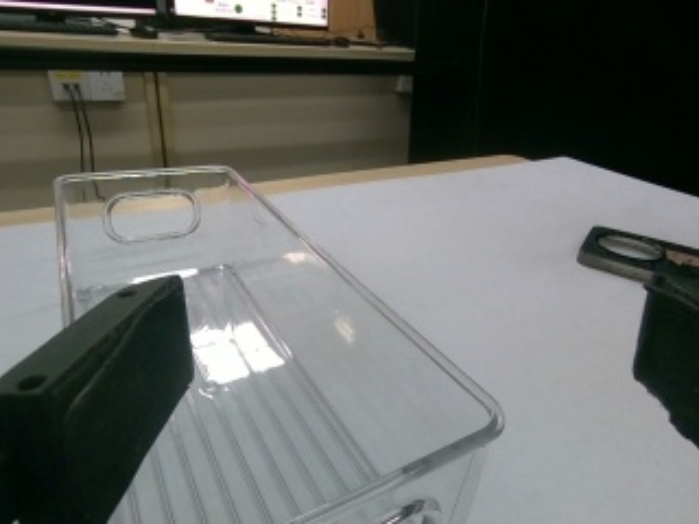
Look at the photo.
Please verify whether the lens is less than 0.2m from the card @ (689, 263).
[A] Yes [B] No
[B] No
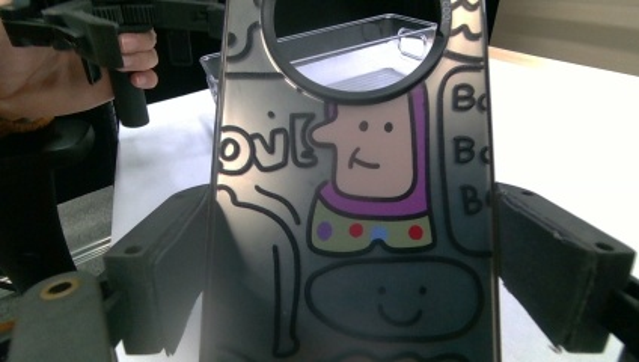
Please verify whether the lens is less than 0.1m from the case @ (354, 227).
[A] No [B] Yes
[B] Yes
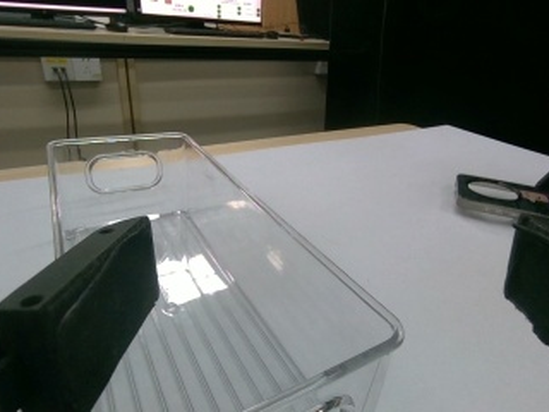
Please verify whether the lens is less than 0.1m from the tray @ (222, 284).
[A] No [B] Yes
[A] No
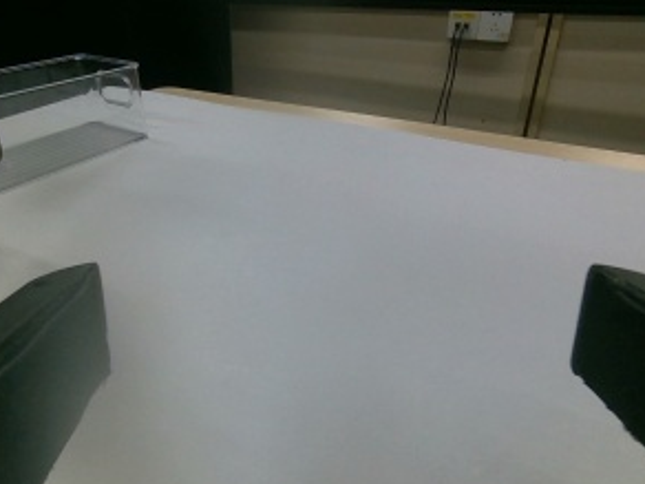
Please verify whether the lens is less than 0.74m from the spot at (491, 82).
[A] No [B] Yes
[A] No
